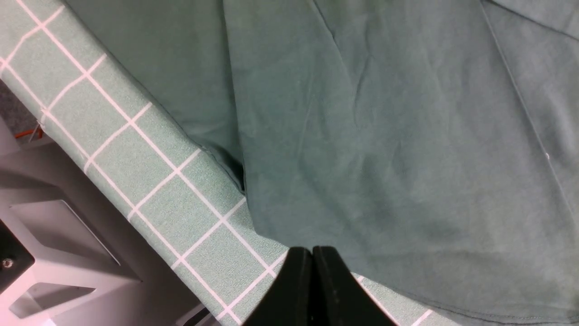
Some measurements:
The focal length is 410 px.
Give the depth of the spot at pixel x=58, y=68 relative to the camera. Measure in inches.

11.7 inches.

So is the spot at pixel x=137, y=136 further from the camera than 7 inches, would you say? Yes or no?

Yes.

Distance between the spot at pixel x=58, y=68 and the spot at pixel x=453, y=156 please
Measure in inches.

11.3 inches.

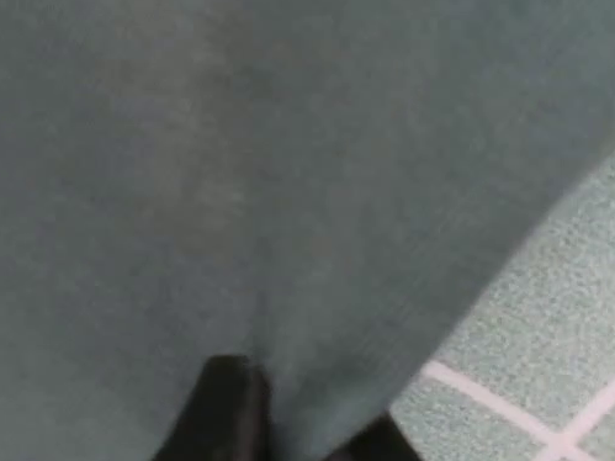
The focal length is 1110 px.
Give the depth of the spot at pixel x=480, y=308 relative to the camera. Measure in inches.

6.1 inches.

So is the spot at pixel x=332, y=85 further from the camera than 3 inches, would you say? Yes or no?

Yes.

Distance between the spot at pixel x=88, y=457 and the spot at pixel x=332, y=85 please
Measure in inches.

2.6 inches.

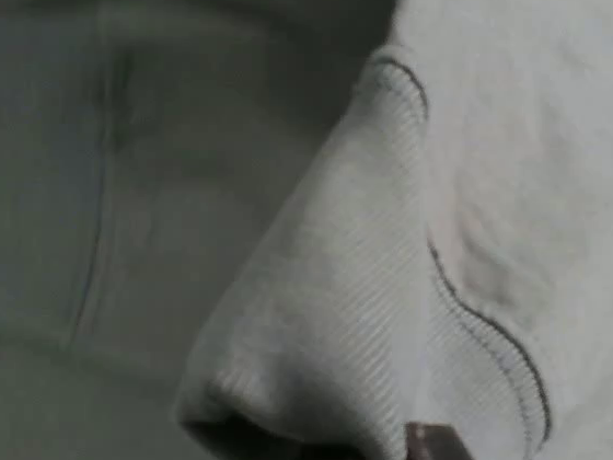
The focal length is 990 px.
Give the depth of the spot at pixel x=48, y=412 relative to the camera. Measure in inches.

11.1 inches.

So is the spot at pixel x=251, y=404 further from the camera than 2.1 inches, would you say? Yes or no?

Yes.

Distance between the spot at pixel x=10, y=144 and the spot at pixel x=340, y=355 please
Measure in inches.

7.5 inches.

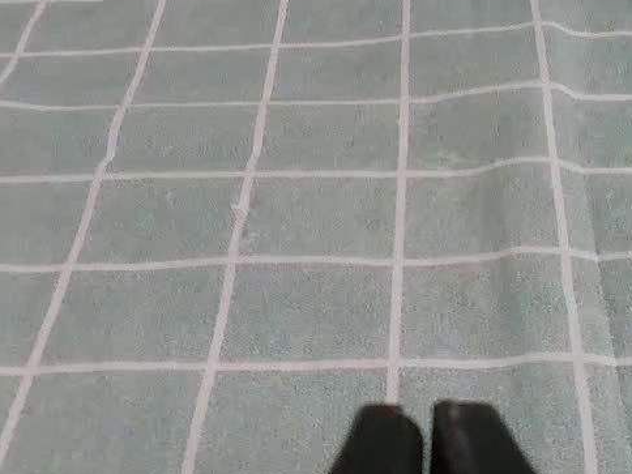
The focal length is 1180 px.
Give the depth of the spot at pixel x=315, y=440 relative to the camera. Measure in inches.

11.3 inches.

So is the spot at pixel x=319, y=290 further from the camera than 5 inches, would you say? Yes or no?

Yes.

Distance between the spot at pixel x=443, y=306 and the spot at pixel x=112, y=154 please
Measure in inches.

5.1 inches.

